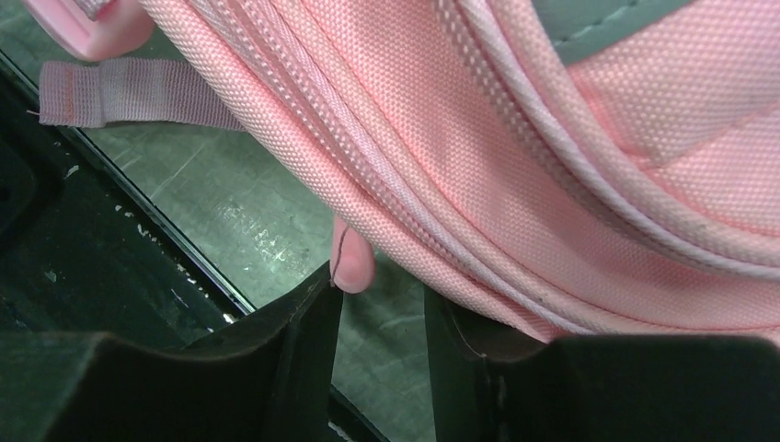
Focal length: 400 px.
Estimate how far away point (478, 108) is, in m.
0.078
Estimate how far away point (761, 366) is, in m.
0.032
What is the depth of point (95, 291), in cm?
16.4
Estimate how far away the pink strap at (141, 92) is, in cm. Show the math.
Actual size ~ 2.4 cm
Edges: (141, 121), (142, 59)
Size in the image = sqrt((142 - 141)**2 + (121 - 59)**2) = 62 px
Distance = focal length * actual size / size in the image = 400 * 2.4 / 62 = 15.5 cm
